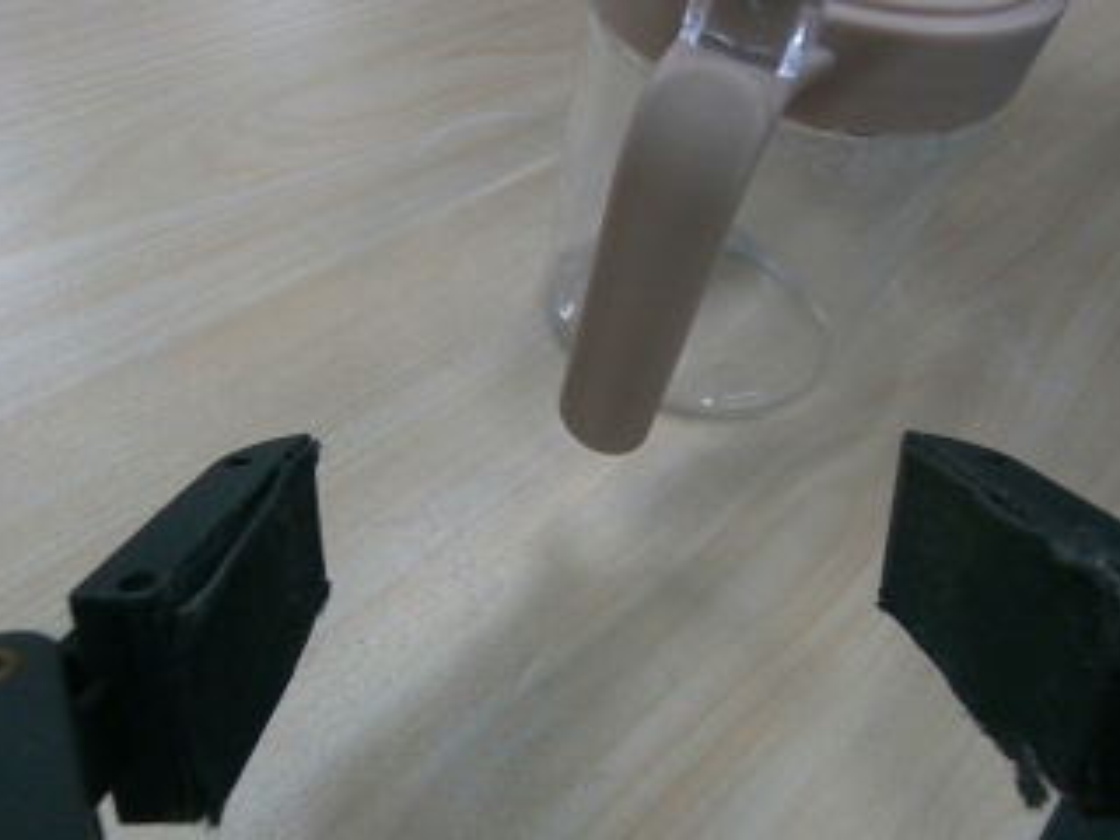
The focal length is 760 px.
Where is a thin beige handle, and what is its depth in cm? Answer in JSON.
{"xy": [712, 99], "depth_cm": 9.8}
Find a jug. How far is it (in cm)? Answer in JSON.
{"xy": [775, 120], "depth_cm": 10.0}
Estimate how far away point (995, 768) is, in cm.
13.7
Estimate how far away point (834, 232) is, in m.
0.140
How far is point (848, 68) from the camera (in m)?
0.109
